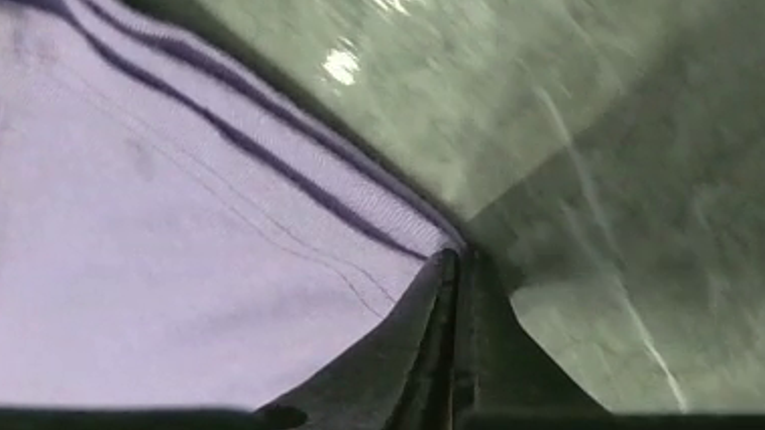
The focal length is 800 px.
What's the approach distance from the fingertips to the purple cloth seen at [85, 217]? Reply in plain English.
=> Along where the gripper points, the separation between its tips and the purple cloth seen at [85, 217] is 3 centimetres.
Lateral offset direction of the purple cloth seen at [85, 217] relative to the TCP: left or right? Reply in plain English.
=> The side of the gripper that the purple cloth seen at [85, 217] is on is the left.
